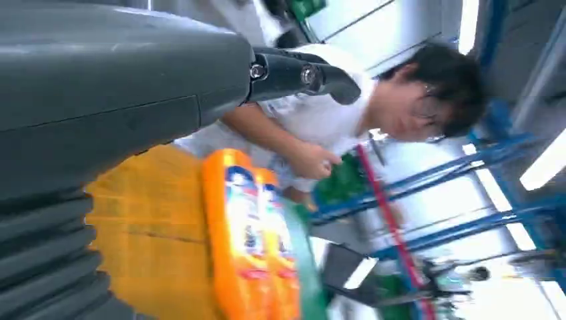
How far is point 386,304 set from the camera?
6.652ft
